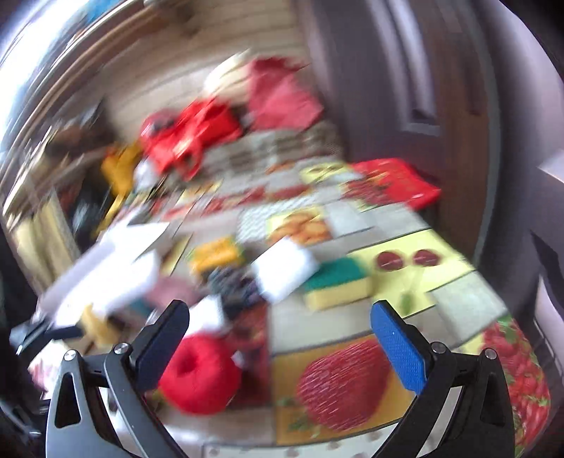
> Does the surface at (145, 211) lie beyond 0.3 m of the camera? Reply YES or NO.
YES
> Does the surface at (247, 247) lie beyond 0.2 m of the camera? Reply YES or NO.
YES
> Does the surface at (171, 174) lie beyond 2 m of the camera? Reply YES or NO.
NO
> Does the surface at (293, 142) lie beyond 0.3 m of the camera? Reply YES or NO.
YES
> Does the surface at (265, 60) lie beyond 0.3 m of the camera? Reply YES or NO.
YES
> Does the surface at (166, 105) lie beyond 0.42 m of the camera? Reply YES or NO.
YES
